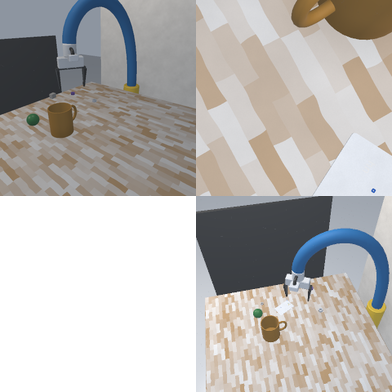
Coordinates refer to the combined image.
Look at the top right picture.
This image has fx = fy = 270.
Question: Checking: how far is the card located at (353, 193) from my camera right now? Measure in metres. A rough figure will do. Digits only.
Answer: 0.22

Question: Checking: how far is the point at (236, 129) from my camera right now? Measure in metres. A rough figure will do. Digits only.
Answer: 0.22

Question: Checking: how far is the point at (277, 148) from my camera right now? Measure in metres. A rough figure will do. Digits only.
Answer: 0.22

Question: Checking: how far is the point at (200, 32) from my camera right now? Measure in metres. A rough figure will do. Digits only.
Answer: 0.22

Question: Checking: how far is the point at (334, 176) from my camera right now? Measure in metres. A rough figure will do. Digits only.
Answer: 0.22

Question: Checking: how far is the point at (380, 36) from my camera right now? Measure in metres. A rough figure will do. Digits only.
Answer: 0.23

